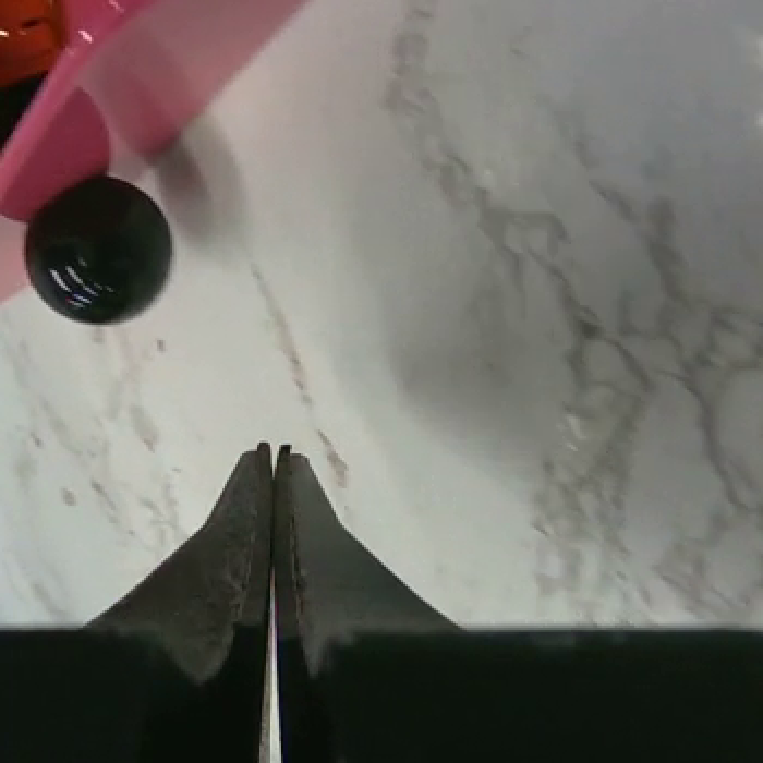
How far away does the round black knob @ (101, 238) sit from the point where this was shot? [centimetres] about 16.3 cm
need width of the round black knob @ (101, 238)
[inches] about 1.1 in
